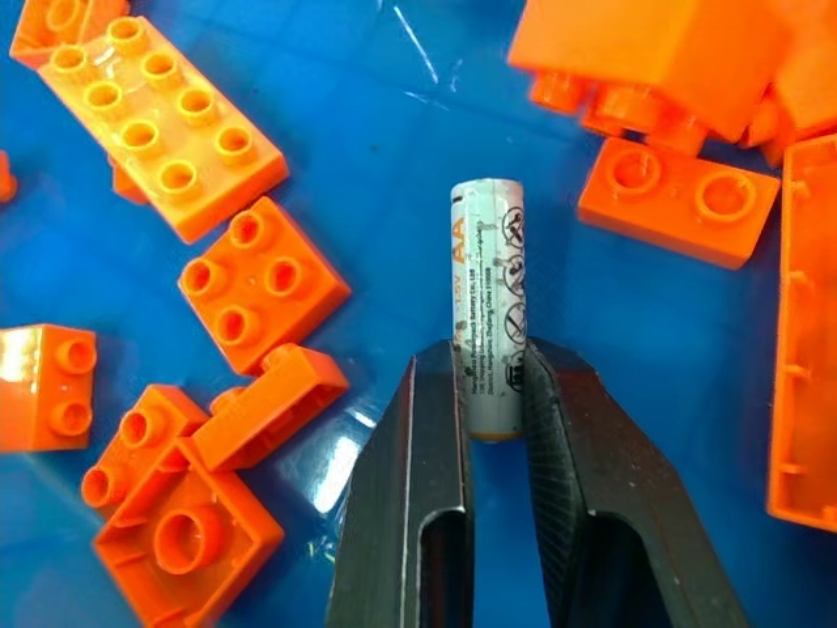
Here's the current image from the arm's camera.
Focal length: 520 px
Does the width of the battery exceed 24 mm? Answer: no
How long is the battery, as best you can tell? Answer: About 48 mm.
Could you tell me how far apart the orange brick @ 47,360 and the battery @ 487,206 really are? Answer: Looks like 116 mm.
